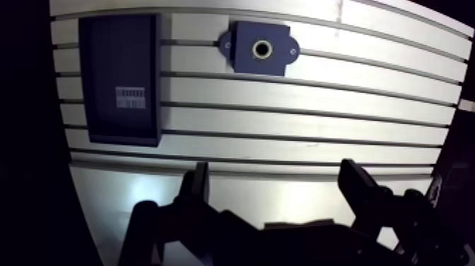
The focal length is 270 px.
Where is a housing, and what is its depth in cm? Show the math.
Pixel: (241, 54)
Opposite edges: (217, 45), (301, 51)
Size in pixels = √((301 - 217)² + (51 - 45)²) = 84 px
True size ≈ 12.4 cm
Distance from the camera = focal length × true size / size in pixels = 270 × 12.4 / 84 = 39.9 cm
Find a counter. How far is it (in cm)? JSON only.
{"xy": [297, 120], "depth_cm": 44.4}
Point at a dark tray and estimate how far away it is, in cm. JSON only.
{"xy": [119, 56], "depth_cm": 38.4}
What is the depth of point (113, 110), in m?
0.424
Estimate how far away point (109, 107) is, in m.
0.422
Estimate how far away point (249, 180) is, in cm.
48.7
